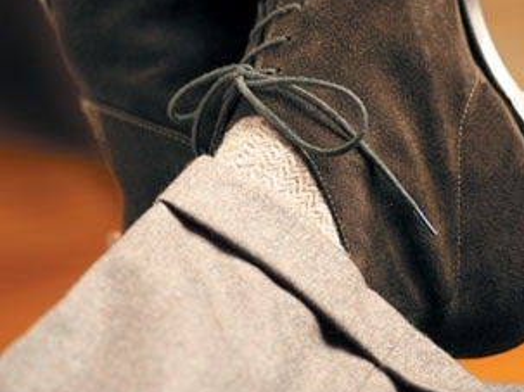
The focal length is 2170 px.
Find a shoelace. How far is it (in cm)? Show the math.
Position in the image: (265, 80)
Endpoints: (192, 80), (434, 228)
Apparent span = √((434 - 192)² + (228 - 80)²) = 284 px
True span ≈ 10.2 cm
Depth = focal length · true span / apparent span = 2170 · 10.2 / 284 = 77.9 cm
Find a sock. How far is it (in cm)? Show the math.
Position in the image: (275, 170)
Endpoints: (232, 126), (341, 244)
Apparent span = √((341 - 232)² + (244 - 126)²) = 161 px
True span ≈ 5.4 cm
Depth = focal length · true span / apparent span = 2170 · 5.4 / 161 = 72.8 cm
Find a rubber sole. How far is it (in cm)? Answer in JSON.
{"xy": [523, 107], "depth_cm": 77.0}
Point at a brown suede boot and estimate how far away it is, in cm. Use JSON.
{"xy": [393, 12], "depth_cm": 77.0}
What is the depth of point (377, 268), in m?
0.726
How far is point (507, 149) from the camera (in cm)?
76.0
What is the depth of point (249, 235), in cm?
65.6
